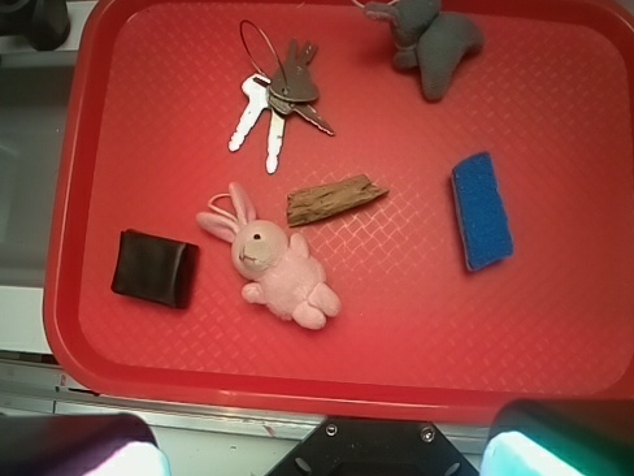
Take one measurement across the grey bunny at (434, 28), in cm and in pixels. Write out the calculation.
Actual size ≈ 4.9 cm
Opposite edges: (394, 57), (457, 13)
Size in pixels = sqrt((457 - 394)^2 + (57 - 13)^2) = 77 px
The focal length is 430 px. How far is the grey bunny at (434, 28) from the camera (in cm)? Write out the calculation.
Distance from the camera = focal length * actual size / size in pixels = 430 * 4.9 / 77 = 27.4 cm
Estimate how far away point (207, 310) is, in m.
0.286
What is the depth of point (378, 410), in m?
0.270
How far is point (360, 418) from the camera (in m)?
0.273
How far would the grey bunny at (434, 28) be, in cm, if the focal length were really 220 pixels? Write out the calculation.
Distance from the camera = focal length * actual size / size in pixels = 220 * 4.9 / 77 = 14.0 cm
